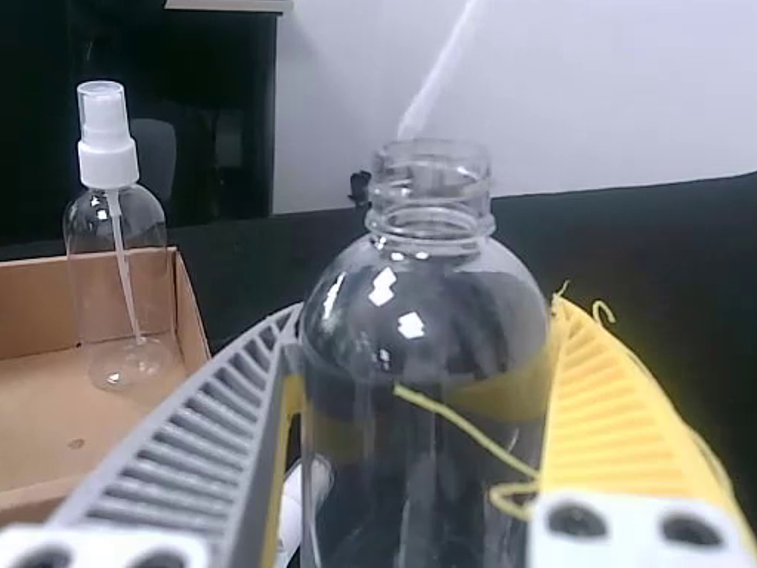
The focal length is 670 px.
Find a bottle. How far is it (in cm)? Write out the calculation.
Position in the image: (426, 308)
Edges: (302, 354), (552, 354)
Span in the image = 552 - 302 = 250 px
Physical span ≈ 4.1 cm
Depth = focal length × physical span / span in the image = 670 × 4.1 / 250 = 11.0 cm
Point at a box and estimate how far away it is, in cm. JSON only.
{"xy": [31, 426], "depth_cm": 29.9}
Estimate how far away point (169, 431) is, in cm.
9.3
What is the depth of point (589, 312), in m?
0.43
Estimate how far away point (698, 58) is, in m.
0.83
